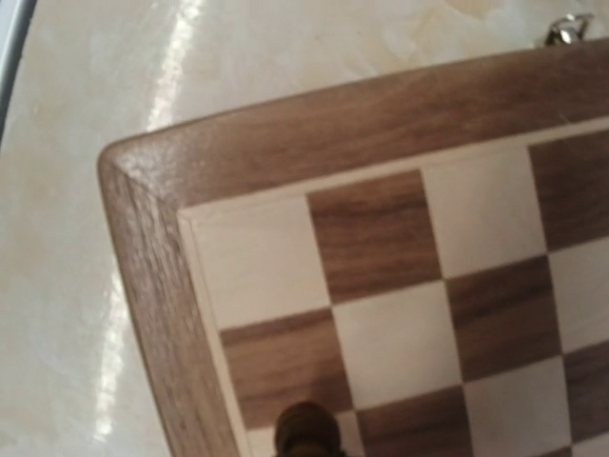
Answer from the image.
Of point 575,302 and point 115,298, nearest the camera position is point 575,302.
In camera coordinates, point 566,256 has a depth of 4.9 in.
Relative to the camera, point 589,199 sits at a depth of 4.8 in.
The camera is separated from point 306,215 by 4.9 in.
